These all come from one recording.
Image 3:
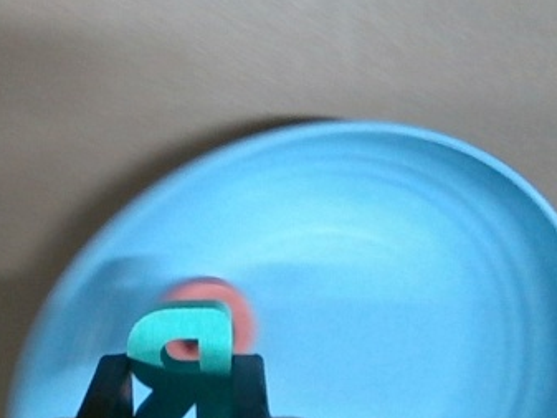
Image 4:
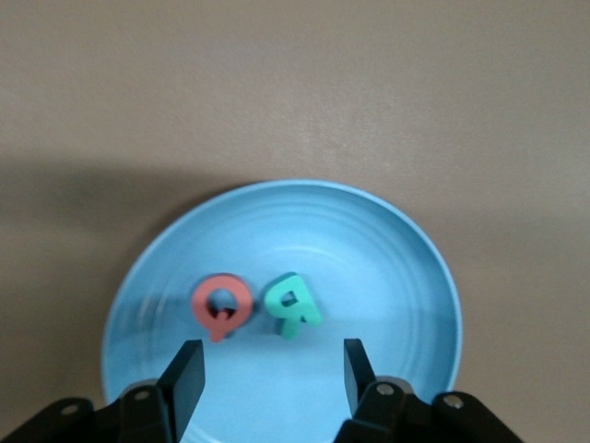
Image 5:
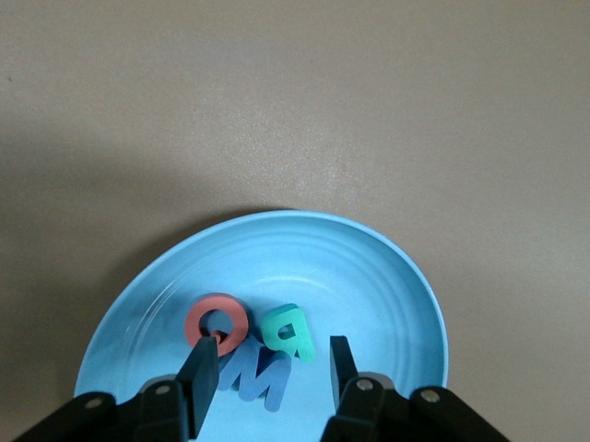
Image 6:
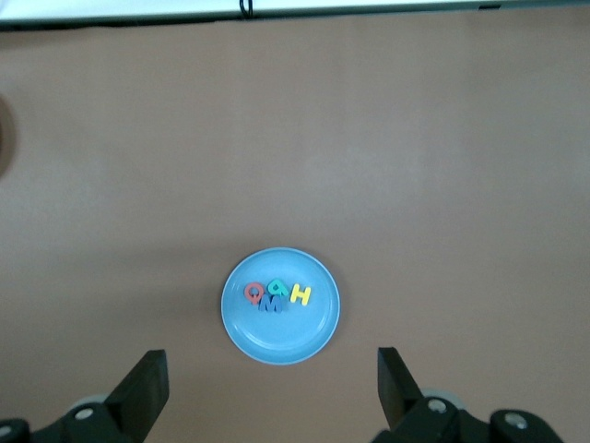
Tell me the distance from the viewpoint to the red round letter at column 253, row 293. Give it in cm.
About 60.5 centimeters

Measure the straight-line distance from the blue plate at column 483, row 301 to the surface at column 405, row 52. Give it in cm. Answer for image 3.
About 9.4 centimeters

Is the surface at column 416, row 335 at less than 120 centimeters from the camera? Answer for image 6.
Yes

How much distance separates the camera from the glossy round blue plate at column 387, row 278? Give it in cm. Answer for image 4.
About 21.5 centimeters

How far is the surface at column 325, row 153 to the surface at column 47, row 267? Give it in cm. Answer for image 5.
About 14.9 centimeters

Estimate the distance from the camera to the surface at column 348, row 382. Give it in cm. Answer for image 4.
About 14.1 centimeters

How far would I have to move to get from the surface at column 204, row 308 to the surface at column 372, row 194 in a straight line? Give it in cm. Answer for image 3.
About 8.3 centimeters

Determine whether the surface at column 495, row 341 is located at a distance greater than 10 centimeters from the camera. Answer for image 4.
Yes

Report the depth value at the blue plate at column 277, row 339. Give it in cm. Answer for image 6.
About 61.3 centimeters

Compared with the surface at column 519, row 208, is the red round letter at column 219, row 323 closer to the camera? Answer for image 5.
Yes

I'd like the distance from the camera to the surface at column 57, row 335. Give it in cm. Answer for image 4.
About 19.3 centimeters

